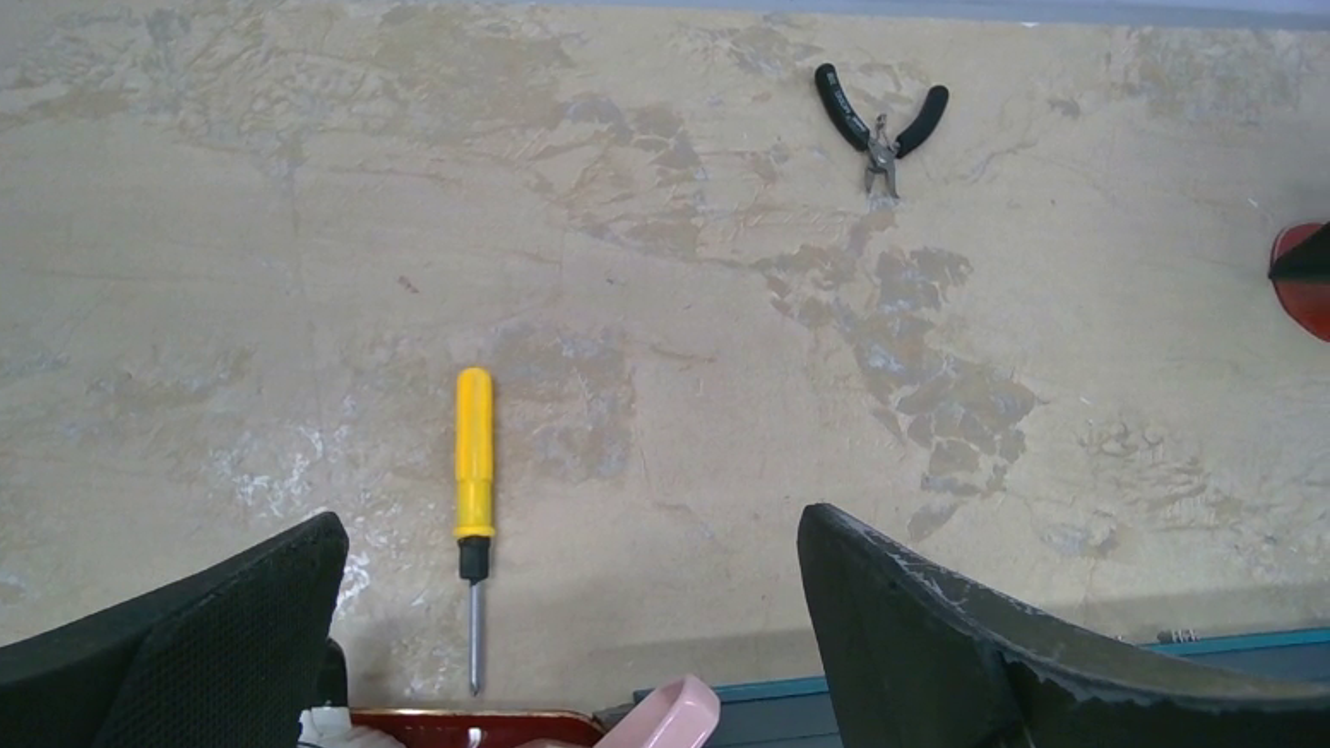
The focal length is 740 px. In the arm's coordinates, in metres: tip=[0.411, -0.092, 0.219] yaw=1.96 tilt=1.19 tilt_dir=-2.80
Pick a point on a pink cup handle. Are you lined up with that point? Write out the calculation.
Pink cup handle: pixel (656, 740)
Going straight down, the gripper lands at: (538, 606)
Error right in the image ~ 0.036 m
Error up in the image ~ -0.048 m
Image right, in the arm's axes = (cos(yaw), sin(yaw)) = (cos(1.96), sin(1.96)) = (-0.379, 0.925)
Image up, in the arm's axes = (-sin(yaw), cos(yaw)) = (-0.925, -0.379)
Move = error right * image right + error up * image up = 0.036 * (-0.379, 0.925) + (-0.048) * (-0.925, -0.379) = (0.031, 0.051) m
Target = tip + move = (0.411, -0.092) + (0.031, 0.051) = (0.442, -0.041) m
Distance to move = sqrt(0.031**2 + 0.051**2) = 0.060 m
Lined up (within 0.02 m)? 0.060 >= 0.02, so no
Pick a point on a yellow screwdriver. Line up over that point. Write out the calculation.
Yellow screwdriver: pixel (475, 385)
Going straight down, the gripper lands at: (538, 606)
Error right in the image ~ -0.035 m
Error up in the image ~ 0.100 m
Image right, in the arm's axes = (cos(yaw), sin(yaw)) = (cos(1.96), sin(1.96)) = (-0.379, 0.925)
Image up, in the arm's axes = (-sin(yaw), cos(yaw)) = (-0.925, -0.379)
Move = error right * image right + error up * image up = -0.035 * (-0.379, 0.925) + 0.100 * (-0.925, -0.379) = (-0.079, -0.070) m
Target = tip + move = (0.411, -0.092) + (-0.079, -0.070) = (0.332, -0.162) m
Distance to move = sqrt((-0.079)**2 + (-0.070)**2) = 0.106 m
Lined up to begin with (within 0.02 m)? 0.106 >= 0.02, so no
